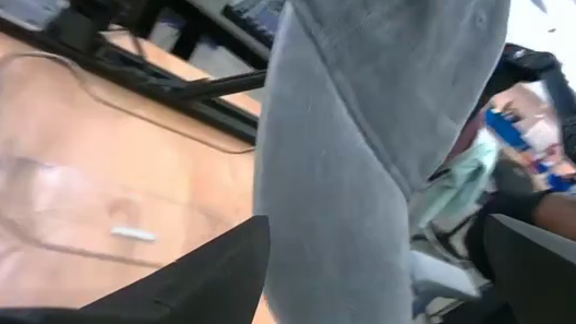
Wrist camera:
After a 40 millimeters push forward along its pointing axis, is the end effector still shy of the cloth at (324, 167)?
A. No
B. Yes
A
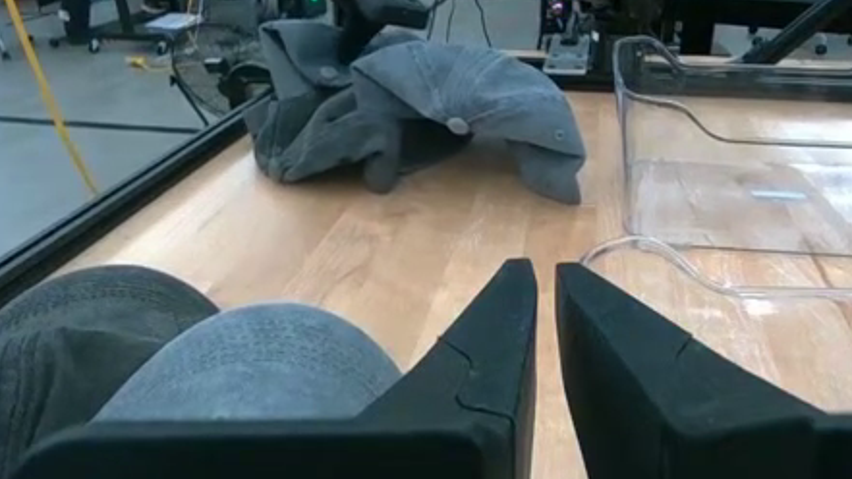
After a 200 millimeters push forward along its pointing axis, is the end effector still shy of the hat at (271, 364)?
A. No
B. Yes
A
